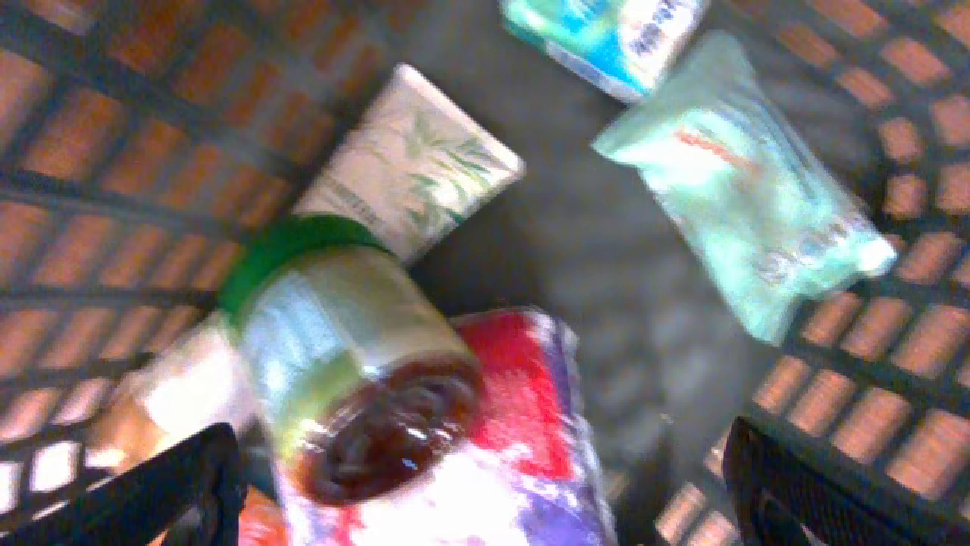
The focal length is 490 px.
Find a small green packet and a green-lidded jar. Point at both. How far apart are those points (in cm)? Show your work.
Small green packet: pixel (782, 237), depth: about 19.8 cm
Green-lidded jar: pixel (361, 361), depth: about 13.4 cm
Gap across the image: about 15.9 cm
Depth gap = 19.8 - 13.4 = 6.4 cm
Distance = sqrt(gap across the image^2 + depth gap^2) = sqrt(15.9^2 + 6.4^2) = 17.1 cm
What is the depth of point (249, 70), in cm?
16.0
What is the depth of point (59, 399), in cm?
18.5
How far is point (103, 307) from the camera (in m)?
0.176
